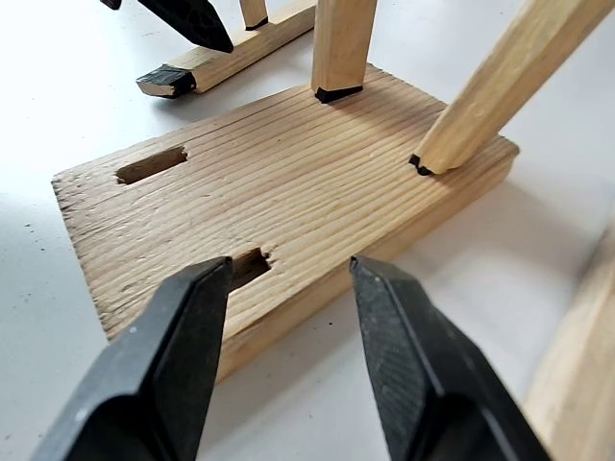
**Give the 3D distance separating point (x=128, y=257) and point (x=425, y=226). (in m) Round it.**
Roughly 0.14m

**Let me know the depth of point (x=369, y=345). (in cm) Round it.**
Roughly 8cm

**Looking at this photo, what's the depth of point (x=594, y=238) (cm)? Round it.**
Roughly 16cm

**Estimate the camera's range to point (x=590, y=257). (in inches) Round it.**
Roughly 6in

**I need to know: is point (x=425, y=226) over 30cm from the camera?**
Nope

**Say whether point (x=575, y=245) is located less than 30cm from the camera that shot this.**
Yep

